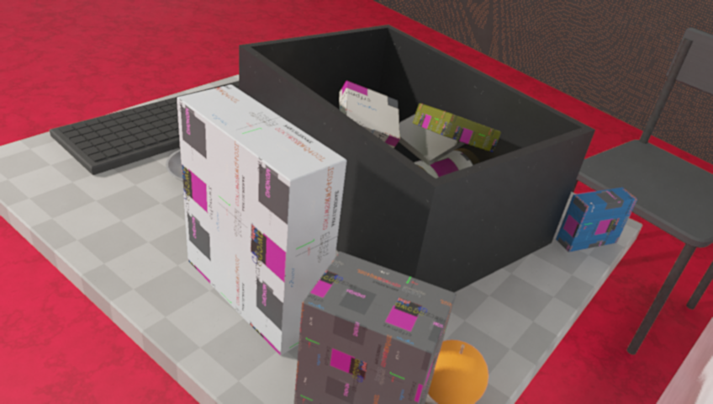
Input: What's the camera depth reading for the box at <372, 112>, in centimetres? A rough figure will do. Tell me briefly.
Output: It's about 75 cm away.
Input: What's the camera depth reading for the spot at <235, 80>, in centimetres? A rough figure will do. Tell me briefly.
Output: It's about 108 cm away.
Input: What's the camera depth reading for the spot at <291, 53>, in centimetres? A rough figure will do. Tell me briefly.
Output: It's about 81 cm away.
